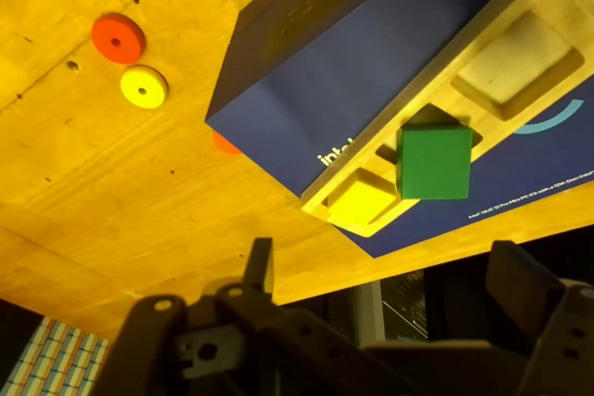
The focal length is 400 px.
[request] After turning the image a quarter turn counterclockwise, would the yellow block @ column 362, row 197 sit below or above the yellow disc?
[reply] Above
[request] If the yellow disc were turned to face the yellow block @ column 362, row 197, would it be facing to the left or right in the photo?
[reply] Right
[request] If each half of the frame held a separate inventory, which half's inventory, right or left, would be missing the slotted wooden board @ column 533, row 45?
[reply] Left
